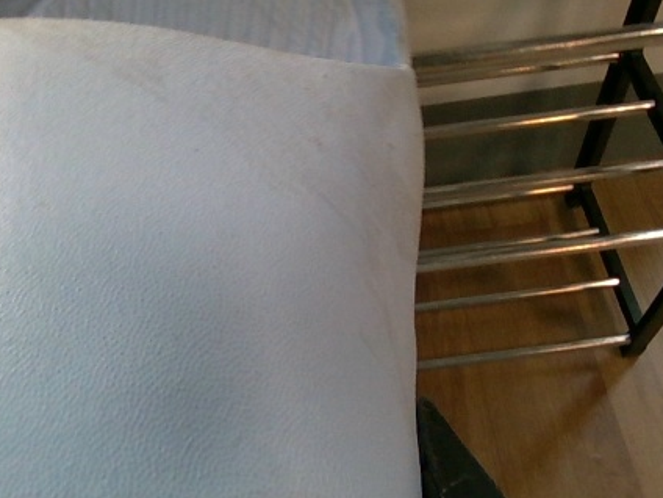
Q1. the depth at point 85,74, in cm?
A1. 8.2 cm

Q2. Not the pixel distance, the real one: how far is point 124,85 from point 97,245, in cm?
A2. 2.3 cm

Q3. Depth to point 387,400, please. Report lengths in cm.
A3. 7.7 cm

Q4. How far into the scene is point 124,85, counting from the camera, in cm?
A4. 8.2 cm

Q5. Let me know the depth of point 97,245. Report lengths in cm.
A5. 7.1 cm

